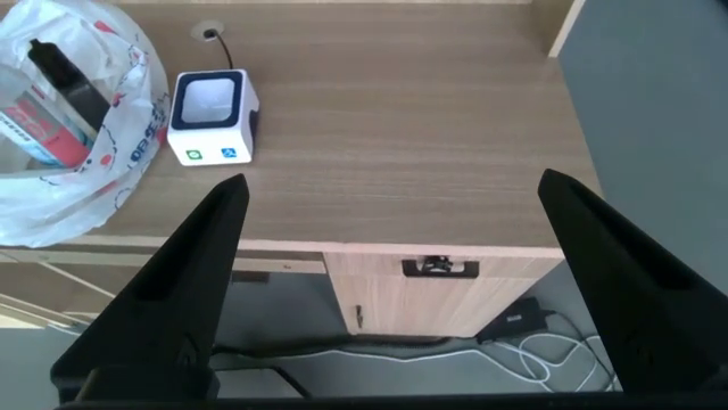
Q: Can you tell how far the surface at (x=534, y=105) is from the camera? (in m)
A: Depth: 0.541 m.
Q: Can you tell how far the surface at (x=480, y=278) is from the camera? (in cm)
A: It's about 57.5 cm away.
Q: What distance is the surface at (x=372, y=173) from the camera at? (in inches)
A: It's about 18.8 in away.
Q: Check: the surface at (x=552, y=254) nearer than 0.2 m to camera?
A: No.
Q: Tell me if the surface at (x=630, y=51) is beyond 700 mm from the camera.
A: Yes.
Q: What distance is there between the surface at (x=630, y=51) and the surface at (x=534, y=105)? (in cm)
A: About 164.8 cm apart.
